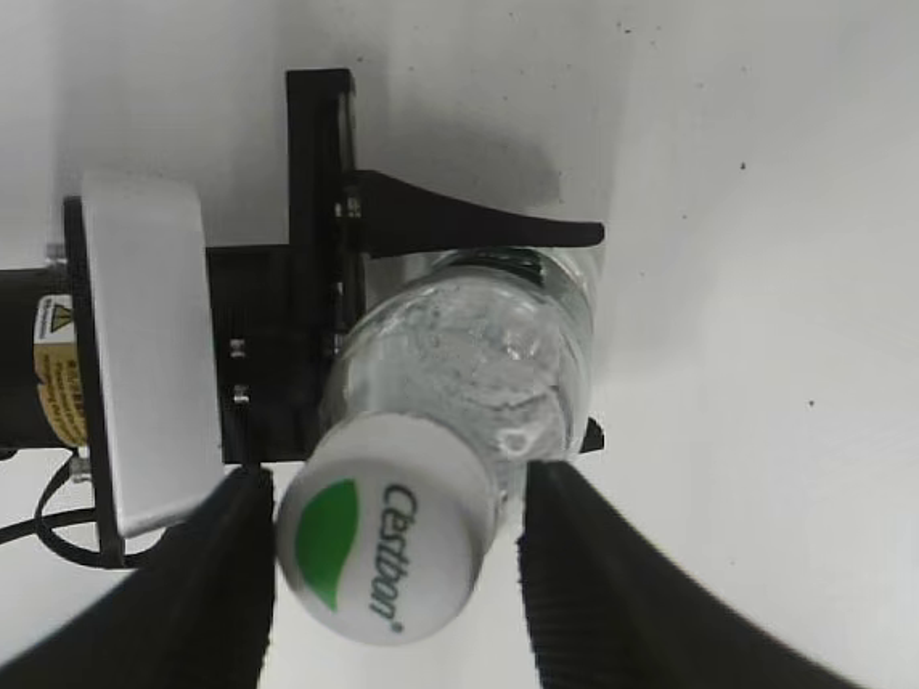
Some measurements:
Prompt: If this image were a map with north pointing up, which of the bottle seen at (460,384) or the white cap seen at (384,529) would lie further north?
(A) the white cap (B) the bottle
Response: B

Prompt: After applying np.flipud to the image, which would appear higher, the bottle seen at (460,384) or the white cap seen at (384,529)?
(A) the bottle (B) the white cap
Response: B

